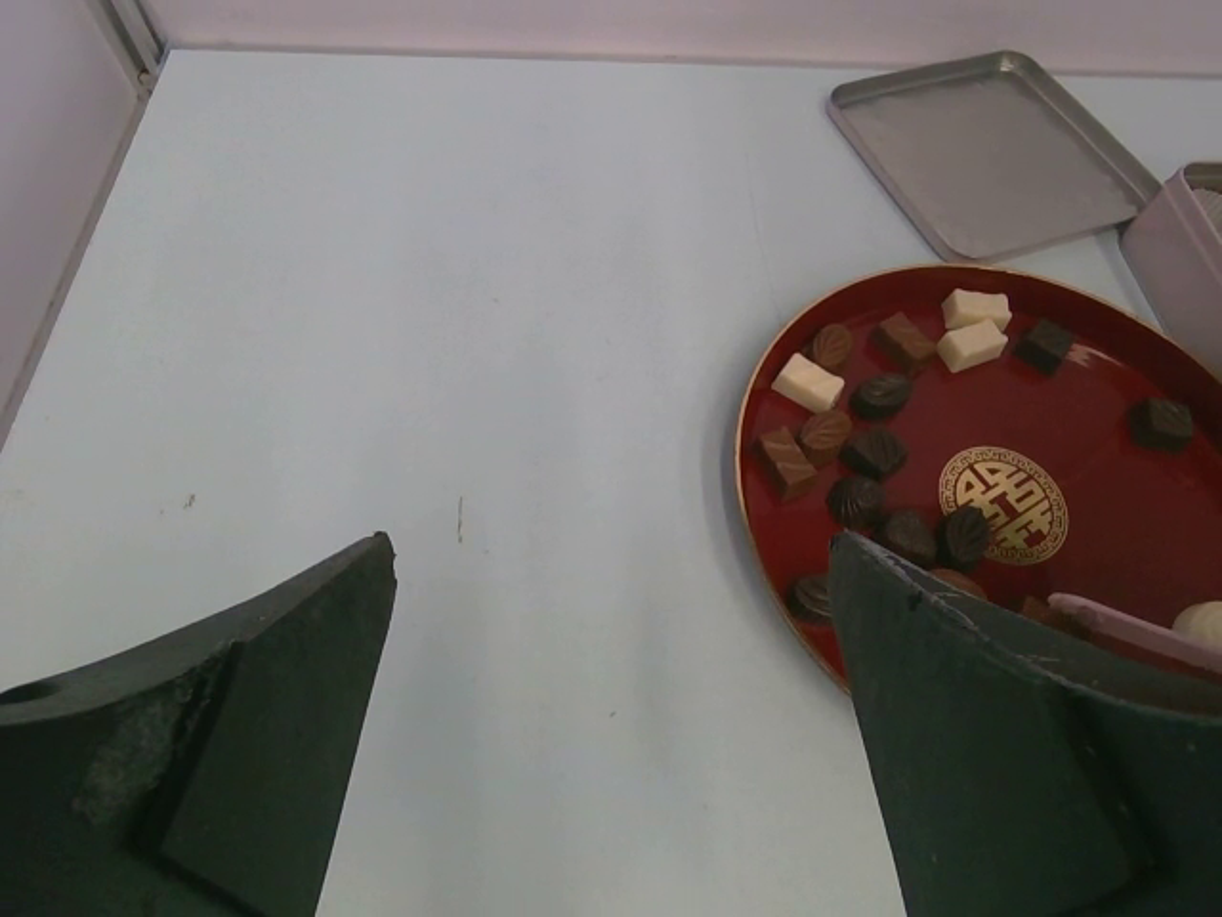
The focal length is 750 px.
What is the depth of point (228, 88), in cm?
54.1
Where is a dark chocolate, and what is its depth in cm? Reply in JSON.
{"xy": [1159, 425], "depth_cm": 41.3}
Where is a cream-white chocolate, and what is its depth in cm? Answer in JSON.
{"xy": [804, 383], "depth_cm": 41.8}
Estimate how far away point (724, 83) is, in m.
0.573
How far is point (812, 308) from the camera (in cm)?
43.5
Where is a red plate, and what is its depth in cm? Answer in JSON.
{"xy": [1131, 535], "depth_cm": 39.6}
